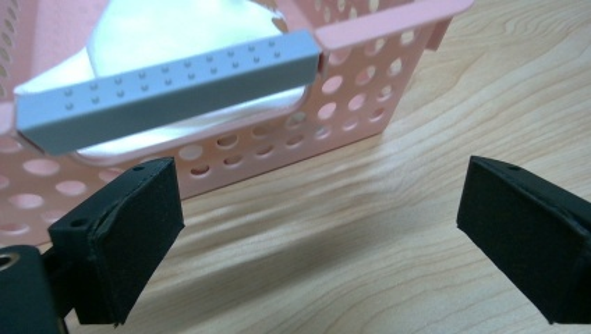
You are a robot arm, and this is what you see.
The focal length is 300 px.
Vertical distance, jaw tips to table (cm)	4
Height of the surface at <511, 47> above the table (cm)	0
